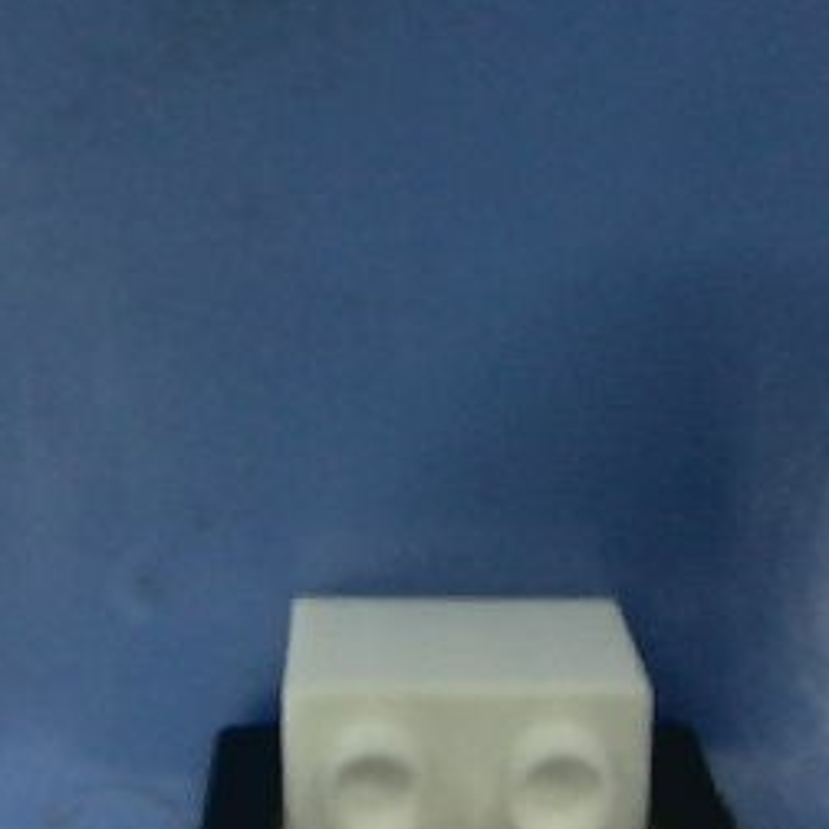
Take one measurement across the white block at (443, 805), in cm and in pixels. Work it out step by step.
Real size ≈ 3.2 cm
Edge pixels: (287, 805), (646, 805)
Size in pixels = 646 - 287 = 359 px
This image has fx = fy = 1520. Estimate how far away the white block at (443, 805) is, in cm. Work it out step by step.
Depth = focal length * real size / size in pixels = 1520 * 3.2 / 359 = 13.5 cm
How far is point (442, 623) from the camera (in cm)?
14.3
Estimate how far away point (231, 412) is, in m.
0.145
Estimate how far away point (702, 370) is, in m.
0.143
